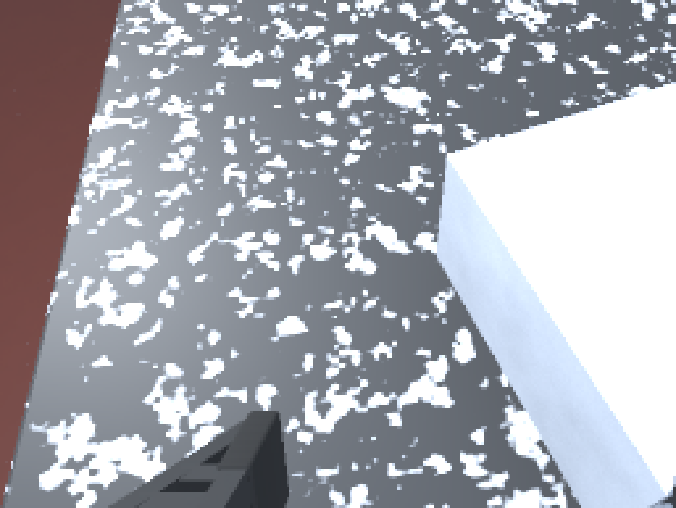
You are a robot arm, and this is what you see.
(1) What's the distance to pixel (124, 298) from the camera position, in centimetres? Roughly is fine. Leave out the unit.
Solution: 21
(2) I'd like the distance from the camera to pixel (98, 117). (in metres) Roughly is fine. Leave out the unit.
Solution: 0.26
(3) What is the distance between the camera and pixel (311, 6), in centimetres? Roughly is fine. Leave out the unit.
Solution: 29
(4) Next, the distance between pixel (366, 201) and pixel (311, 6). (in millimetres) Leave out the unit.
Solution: 114
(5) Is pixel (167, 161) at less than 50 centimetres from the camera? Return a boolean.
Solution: True
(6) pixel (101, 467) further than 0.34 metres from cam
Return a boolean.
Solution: False
